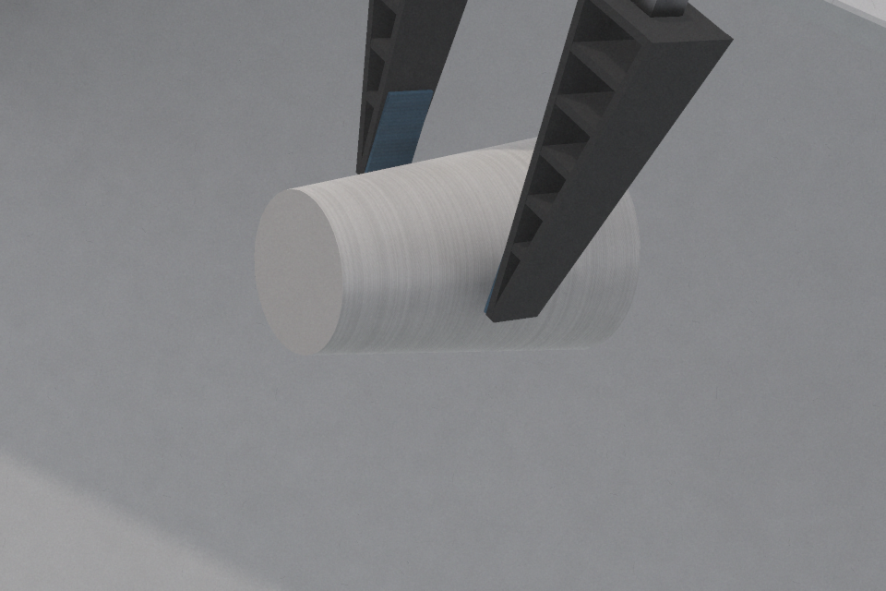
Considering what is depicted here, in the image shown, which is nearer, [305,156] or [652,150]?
[652,150]

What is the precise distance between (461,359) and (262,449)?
0.189 meters

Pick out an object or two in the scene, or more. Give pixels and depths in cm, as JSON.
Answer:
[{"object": "cup", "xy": [428, 262], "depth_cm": 61.4}]

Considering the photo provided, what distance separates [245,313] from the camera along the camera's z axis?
1.841m

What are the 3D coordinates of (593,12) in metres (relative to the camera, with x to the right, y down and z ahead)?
(0.040, -0.076, 0.564)

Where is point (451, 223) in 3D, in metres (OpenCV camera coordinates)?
(0.003, -0.021, 0.621)

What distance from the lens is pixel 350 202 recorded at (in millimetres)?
611

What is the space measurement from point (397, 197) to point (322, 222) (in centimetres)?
2.6

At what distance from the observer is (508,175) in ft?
2.097

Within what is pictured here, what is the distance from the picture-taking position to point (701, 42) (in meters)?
0.549

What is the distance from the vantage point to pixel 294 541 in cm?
178.4

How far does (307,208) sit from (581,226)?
81 mm

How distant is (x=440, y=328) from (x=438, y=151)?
126.5cm

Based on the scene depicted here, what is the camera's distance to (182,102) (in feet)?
6.224

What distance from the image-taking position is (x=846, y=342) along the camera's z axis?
72.18 inches

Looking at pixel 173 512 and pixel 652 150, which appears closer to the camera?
pixel 652 150

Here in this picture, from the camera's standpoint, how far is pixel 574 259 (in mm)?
609

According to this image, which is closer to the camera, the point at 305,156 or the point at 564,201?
the point at 564,201
